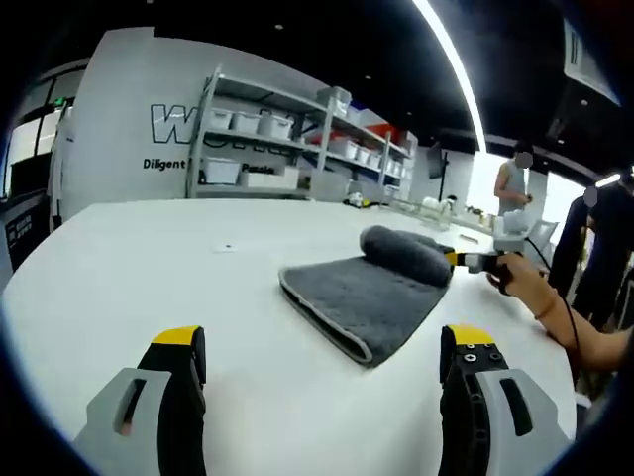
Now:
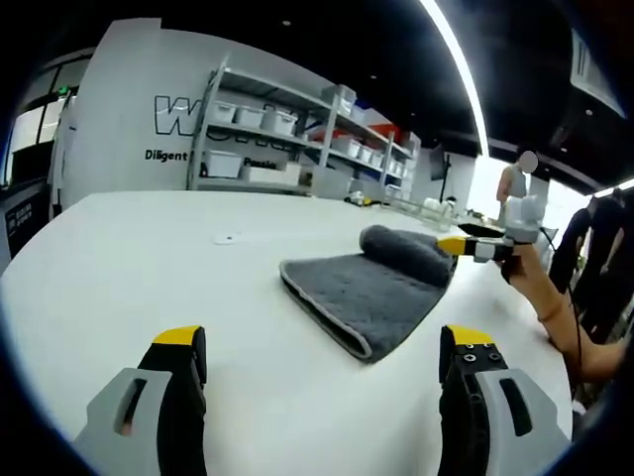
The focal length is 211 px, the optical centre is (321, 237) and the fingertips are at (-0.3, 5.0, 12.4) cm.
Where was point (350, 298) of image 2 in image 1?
[349, 303]
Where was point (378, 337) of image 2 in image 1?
[379, 341]
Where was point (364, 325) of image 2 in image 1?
[363, 330]
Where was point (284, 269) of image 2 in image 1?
[284, 276]
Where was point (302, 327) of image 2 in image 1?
[302, 333]
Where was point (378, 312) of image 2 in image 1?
[378, 316]
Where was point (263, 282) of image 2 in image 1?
[262, 288]
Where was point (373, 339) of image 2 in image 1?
[373, 343]
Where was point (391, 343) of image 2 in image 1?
[392, 347]
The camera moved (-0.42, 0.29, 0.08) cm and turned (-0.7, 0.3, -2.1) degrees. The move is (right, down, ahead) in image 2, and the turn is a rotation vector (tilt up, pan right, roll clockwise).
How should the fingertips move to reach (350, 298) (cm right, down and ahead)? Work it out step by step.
In image 1: (349, 303)
Lens distortion: small
With the camera's turn undone = (349, 303) rotated by (0.7, -0.3, 2.1) degrees = (345, 301)
Parallax in x = 345 - 350 = -5 px, too small to triangulate
Depth ≈ 22.6 cm
Right of the camera ≈ 3.2 cm
Down from the camera ≈ 6.9 cm
From the fingertips = (right, down, depth) - fingertips = (3.2, 6.9, 22.6) - (-0.3, 5.0, 12.4) = (3.5, 1.9, 10.2) cm
Between the fingers? no
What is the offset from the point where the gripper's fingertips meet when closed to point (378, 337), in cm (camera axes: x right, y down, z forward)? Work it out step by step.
In image 1: (379, 341)
Lens distortion: too large to triangulate
Depth ≈ 16.9 cm
Right of the camera ≈ 5.2 cm
Down from the camera ≈ 9.0 cm
From the fingertips = (right, down, depth) - fingertips = (5.2, 9.0, 16.9) - (-0.3, 5.0, 12.4) = (5.5, 4.0, 4.5) cm
Between the fingers? no
